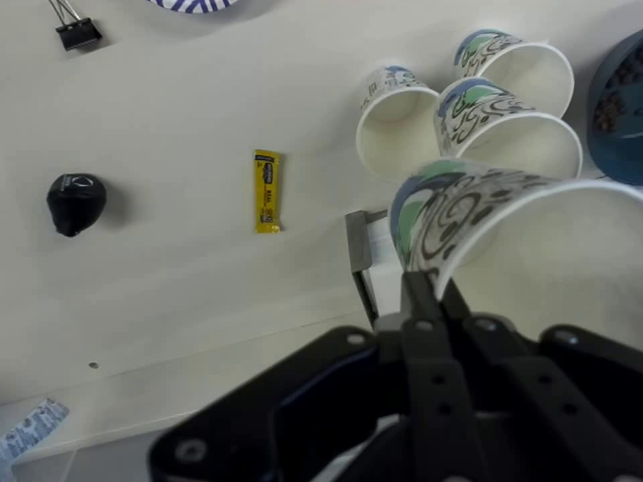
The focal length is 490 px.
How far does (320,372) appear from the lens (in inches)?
4.20

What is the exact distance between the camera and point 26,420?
61.3 cm

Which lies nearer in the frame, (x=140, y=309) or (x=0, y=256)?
(x=0, y=256)

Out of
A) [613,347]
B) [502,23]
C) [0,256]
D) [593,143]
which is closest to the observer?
[613,347]

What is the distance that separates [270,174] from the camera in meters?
0.560

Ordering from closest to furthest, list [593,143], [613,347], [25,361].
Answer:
1. [613,347]
2. [593,143]
3. [25,361]

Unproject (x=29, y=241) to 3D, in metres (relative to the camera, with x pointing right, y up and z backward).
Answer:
(-0.355, -0.001, -0.614)

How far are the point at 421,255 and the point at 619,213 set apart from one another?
7.3 cm

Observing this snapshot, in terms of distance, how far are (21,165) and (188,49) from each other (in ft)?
0.766

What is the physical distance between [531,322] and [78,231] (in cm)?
49.2

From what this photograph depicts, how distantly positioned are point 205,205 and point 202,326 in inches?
8.31

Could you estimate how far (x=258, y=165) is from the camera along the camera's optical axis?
0.556 metres

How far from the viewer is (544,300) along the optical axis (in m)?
0.203

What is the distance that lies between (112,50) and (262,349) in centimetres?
43.2

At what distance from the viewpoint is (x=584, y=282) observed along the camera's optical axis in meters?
0.192

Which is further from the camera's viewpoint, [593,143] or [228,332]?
[228,332]

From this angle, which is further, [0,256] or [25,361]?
[25,361]

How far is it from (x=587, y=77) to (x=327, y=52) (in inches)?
10.87

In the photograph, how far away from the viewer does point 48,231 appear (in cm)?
60.6

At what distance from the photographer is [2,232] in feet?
1.982

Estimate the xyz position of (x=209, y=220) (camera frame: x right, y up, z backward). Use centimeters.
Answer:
(-13.5, 2.5, -60.5)

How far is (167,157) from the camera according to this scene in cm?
55.2

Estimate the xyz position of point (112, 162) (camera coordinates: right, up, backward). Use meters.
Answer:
(-0.230, 0.087, -0.553)
